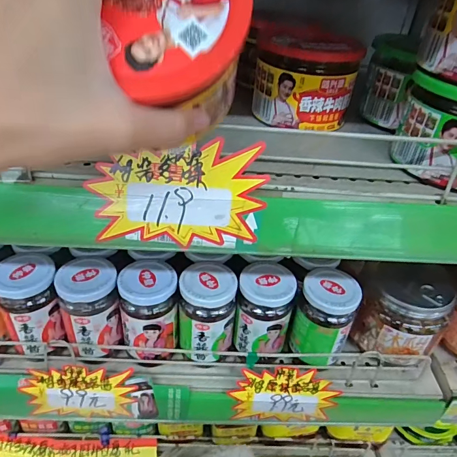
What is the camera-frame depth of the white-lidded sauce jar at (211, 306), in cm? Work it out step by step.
Edges: (206, 262), (206, 363)
True size across the line of sight ≈ 11.2 cm
Apparent size = 363 − 262 = 101 px
Focal length ≈ 380 px
Distance from the camera = focal length × true size / apparent size = 380 × 11.2 / 101 = 42.1 cm
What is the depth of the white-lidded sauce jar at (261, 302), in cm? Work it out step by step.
Edges: (270, 262), (261, 353)
True size across the line of sight ≈ 10.3 cm
Apparent size = √((270 − 261)² + (353 − 262)²) = 91 px
Distance from the camera = focal length × true size / apparent size = 380 × 10.3 / 91 = 43.0 cm
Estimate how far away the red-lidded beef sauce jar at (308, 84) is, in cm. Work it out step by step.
Edges: (254, 76), (357, 76)
True size across the line of sight ≈ 10.4 cm
Apparent size = 357 − 254 = 103 px
Distance from the camera = focal length × true size / apparent size = 380 × 10.4 / 103 = 38.4 cm
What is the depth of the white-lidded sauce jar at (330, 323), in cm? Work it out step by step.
Edges: (339, 270), (307, 364)
True size across the line of sight ≈ 11.1 cm
Apparent size = √((339 − 307)² + (364 − 270)²) = 99 px
Distance from the camera = focal length × true size / apparent size = 380 × 11.1 / 99 = 42.6 cm
